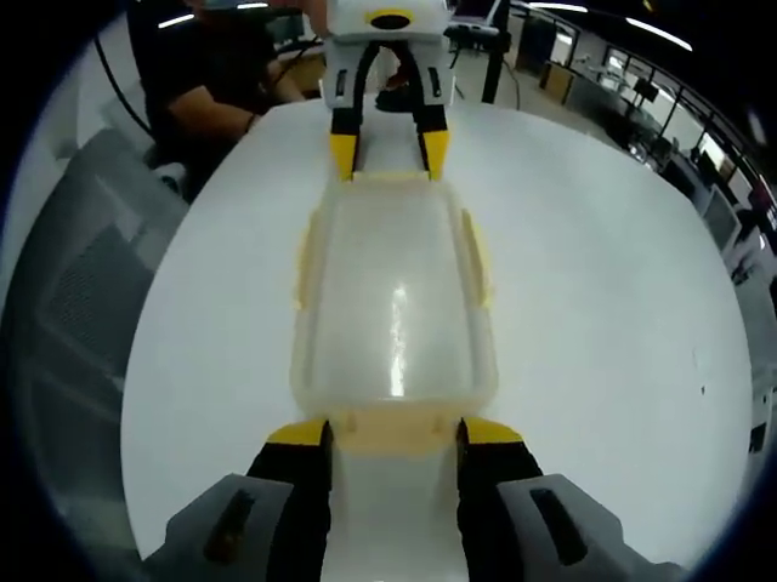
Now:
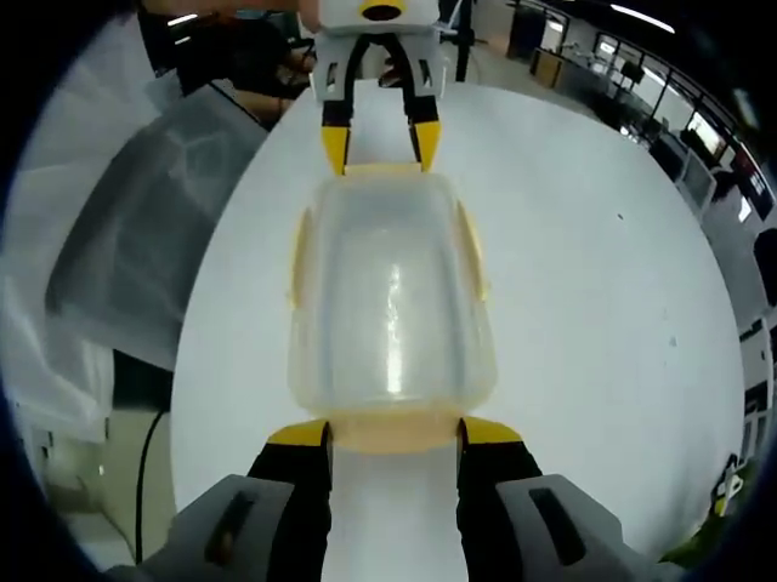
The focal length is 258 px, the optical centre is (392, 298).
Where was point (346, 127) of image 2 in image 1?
moved
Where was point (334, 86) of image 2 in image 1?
moved
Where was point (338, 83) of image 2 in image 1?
moved
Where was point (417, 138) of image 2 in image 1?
moved
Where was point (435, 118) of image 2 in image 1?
moved
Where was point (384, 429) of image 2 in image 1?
moved
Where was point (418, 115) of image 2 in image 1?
moved
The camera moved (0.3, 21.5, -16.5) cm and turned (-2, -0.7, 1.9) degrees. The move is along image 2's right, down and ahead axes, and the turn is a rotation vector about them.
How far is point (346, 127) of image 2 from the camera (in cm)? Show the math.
In image 1: it moved, so can't triangulate
Depth ≈ 16.4 cm
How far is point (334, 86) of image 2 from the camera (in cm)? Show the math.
In image 1: it moved, so can't triangulate
Depth ≈ 14.3 cm
